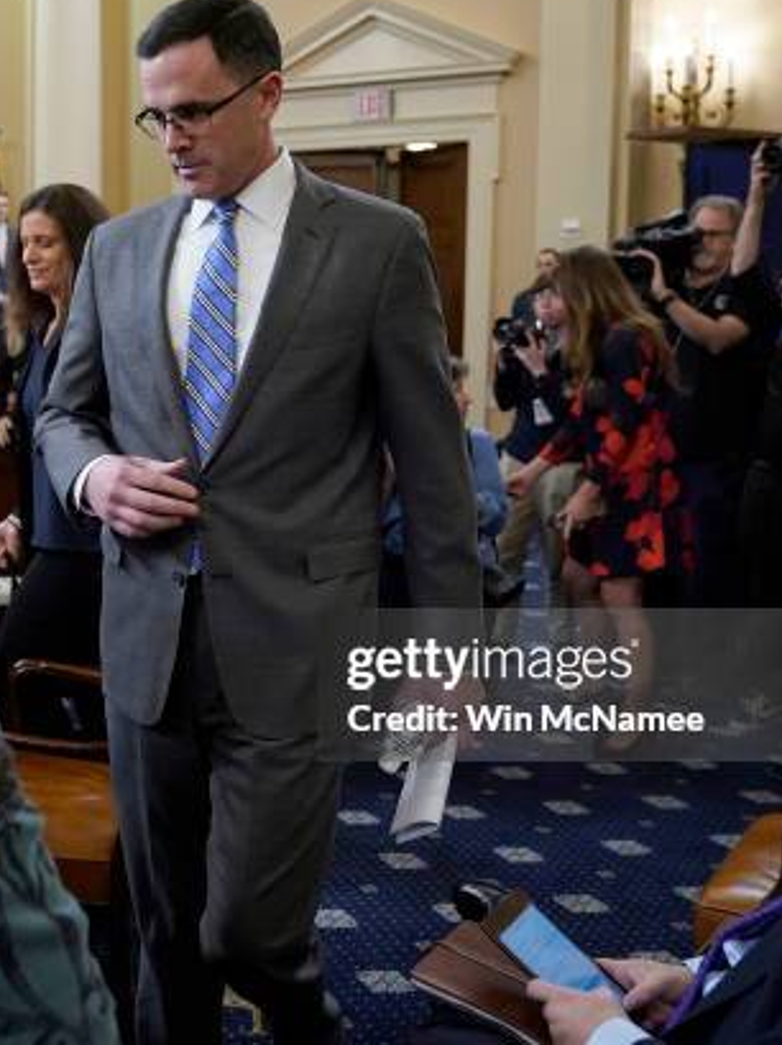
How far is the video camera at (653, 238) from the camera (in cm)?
511.3
